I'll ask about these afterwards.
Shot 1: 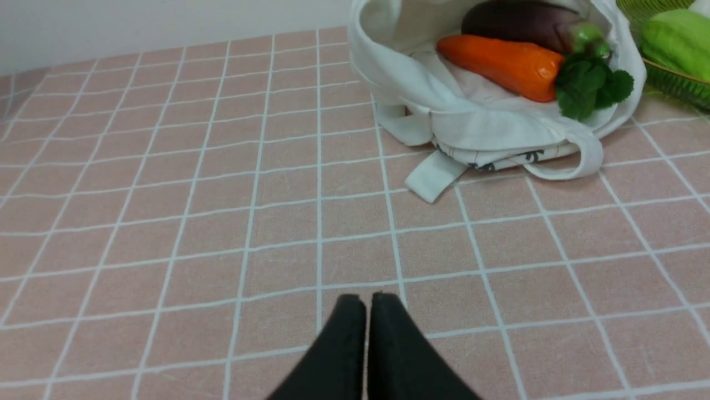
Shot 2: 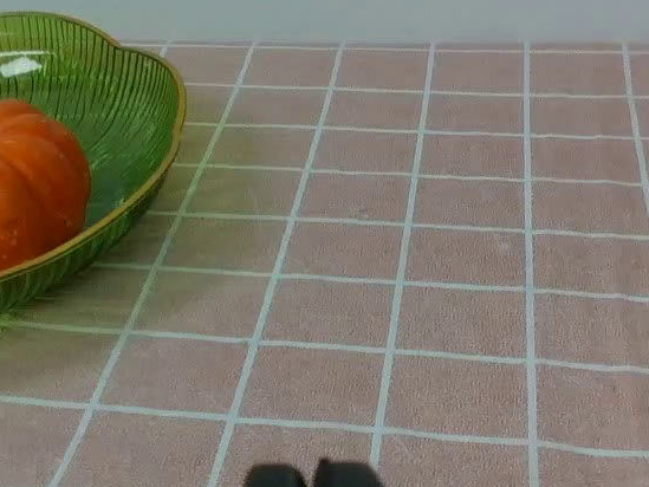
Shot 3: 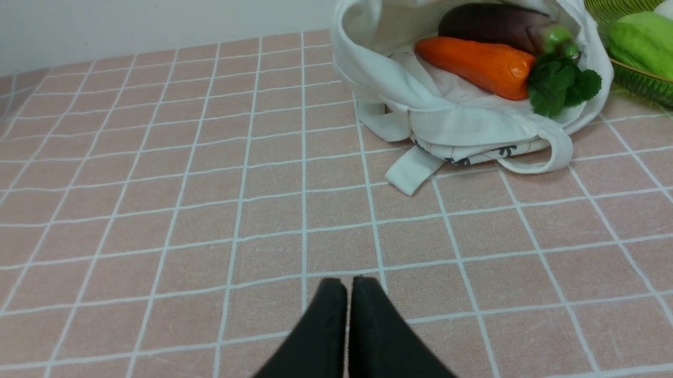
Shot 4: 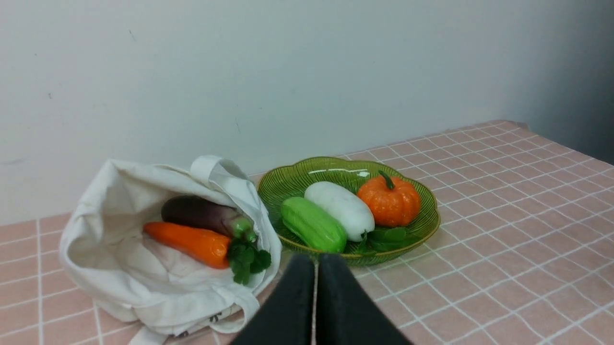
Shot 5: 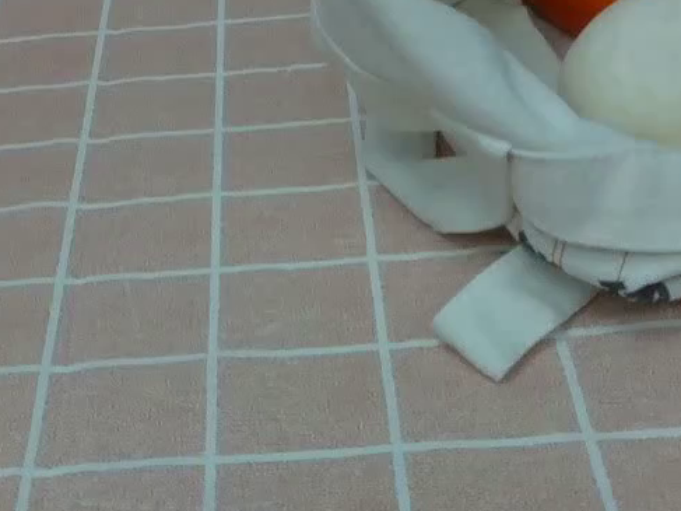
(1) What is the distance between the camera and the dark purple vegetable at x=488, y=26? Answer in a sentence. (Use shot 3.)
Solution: The z-distance from the camera to the dark purple vegetable at x=488, y=26 is 40.6 centimeters.
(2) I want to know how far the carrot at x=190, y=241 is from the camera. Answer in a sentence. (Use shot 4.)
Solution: The camera sees the carrot at x=190, y=241 at a depth of 48.6 centimeters.
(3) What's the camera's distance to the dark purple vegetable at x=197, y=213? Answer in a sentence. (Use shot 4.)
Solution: Along the camera's viewing axis, the dark purple vegetable at x=197, y=213 is 50.2 centimeters out.
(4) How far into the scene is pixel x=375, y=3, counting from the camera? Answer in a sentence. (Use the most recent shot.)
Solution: Seen from the camera, pixel x=375, y=3 lies at a depth of 30.0 centimeters.
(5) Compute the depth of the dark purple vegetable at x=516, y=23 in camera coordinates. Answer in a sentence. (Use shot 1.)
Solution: The estimated depth of the dark purple vegetable at x=516, y=23 from the camera is 40.3 centimeters.
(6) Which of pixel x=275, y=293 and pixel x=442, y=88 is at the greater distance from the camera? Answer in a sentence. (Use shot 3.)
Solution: Of pixel x=275, y=293 and pixel x=442, y=88, the one sitting further away is pixel x=442, y=88.
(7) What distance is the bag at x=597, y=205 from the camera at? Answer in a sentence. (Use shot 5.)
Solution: The bag at x=597, y=205 is at a depth of 31.3 centimeters.
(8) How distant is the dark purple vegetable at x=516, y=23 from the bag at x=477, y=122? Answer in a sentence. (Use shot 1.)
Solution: The real-world distance between the bag at x=477, y=122 and the dark purple vegetable at x=516, y=23 is approximately 14.9 centimeters.
